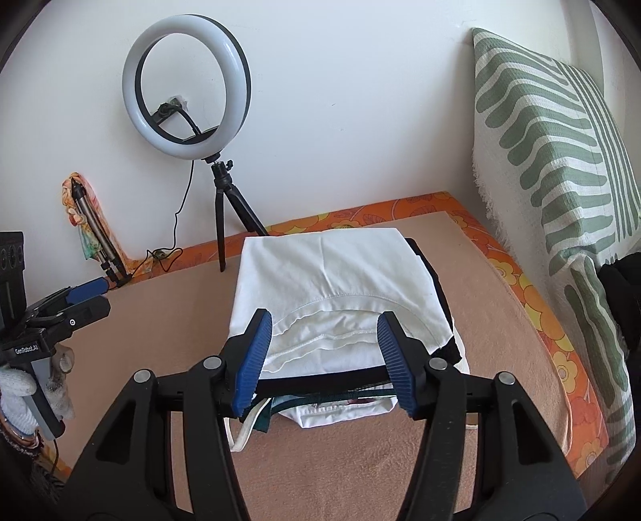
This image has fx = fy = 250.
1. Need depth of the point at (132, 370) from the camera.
~29.8 centimetres.
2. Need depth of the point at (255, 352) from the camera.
~8.8 centimetres.
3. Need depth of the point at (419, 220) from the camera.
~47.5 centimetres.
